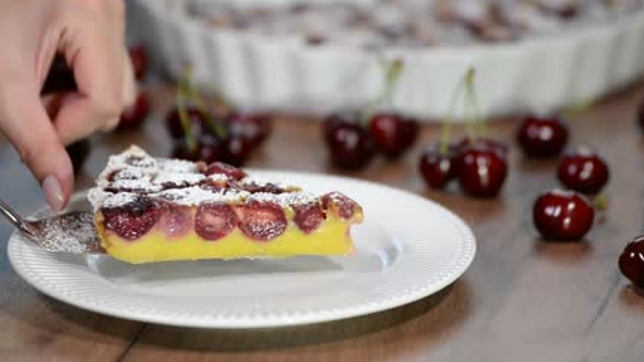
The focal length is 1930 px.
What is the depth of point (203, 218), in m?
0.775
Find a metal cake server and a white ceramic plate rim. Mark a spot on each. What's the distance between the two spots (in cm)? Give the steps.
Metal cake server: pixel (49, 227), depth ~ 80.1 cm
White ceramic plate rim: pixel (285, 319), depth ~ 73.1 cm
Offset in the image plane ~ 10.4 cm
Depth offset = 80.1 - 73.1 = 7.0 cm
Distance = sqrt(offset in the image plane**2 + depth offset**2) = sqrt(10.4**2 + 7.0**2) = 12.5 cm
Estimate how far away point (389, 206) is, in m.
0.852
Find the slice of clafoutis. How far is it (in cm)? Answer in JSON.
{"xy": [213, 212], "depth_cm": 77.6}
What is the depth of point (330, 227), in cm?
77.8
